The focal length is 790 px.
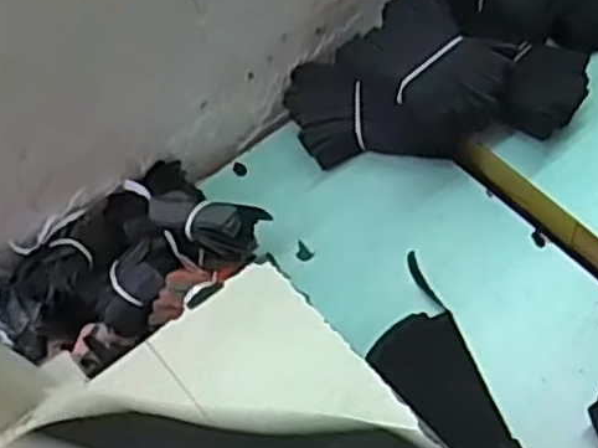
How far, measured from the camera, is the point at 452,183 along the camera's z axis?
683 mm

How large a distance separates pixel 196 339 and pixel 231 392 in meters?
0.041

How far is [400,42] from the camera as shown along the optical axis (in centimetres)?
66.6

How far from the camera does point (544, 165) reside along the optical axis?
66.8 centimetres

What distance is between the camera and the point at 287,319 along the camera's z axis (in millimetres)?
481

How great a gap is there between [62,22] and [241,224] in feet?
0.622

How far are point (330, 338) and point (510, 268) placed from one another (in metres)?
0.231

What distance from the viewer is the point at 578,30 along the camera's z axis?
714 millimetres

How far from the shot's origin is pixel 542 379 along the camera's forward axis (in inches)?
22.85

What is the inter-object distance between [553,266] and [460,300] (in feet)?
0.275

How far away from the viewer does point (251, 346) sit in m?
0.477

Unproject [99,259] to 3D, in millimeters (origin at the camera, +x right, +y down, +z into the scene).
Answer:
(-150, 29, 624)

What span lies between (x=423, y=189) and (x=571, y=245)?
0.135m

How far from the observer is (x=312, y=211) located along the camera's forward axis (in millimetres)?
694

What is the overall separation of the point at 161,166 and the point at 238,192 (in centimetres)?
6.9

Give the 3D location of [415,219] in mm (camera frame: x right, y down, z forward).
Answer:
(101, -3, 673)

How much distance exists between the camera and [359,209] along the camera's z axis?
68.8 centimetres

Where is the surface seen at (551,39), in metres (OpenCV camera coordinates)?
(0.233, -0.169, 0.716)
